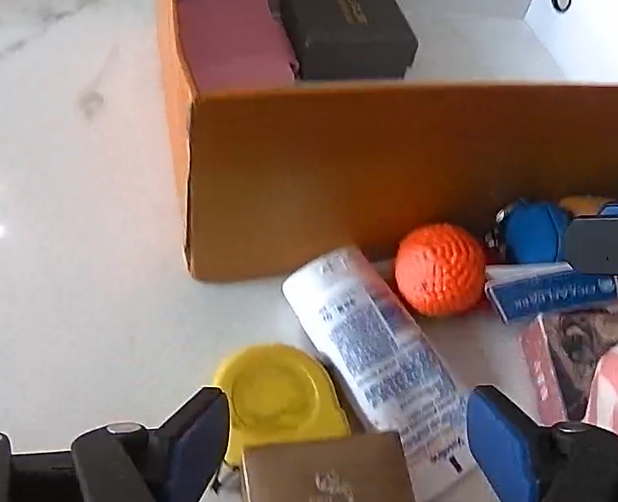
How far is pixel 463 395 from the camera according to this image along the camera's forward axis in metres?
0.272

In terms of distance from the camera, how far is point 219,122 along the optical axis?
0.722ft

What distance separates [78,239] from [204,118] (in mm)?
127

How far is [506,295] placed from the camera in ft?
0.913

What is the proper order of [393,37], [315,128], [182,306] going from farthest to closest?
[393,37], [182,306], [315,128]

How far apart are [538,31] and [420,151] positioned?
28.3 centimetres

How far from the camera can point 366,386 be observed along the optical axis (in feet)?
0.855

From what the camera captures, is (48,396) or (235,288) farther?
(235,288)

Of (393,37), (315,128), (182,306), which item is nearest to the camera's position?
(315,128)

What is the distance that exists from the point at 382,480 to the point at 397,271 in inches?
4.07

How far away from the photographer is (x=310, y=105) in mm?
224

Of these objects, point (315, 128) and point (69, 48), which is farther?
point (69, 48)

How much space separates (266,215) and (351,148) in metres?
0.048

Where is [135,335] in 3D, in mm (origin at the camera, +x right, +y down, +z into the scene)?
(-79, 38, 281)

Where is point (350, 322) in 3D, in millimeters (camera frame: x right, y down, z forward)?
(17, 31, 271)

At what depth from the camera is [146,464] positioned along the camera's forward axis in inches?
3.85

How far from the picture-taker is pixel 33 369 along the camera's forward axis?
0.866 ft

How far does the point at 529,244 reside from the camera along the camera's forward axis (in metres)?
0.283

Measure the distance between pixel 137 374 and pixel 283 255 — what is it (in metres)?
0.087

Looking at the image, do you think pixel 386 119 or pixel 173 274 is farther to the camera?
pixel 173 274

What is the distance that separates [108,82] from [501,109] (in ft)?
0.807

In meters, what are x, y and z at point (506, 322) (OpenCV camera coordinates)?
(0.094, 0.034, 0.293)

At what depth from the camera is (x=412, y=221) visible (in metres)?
0.295
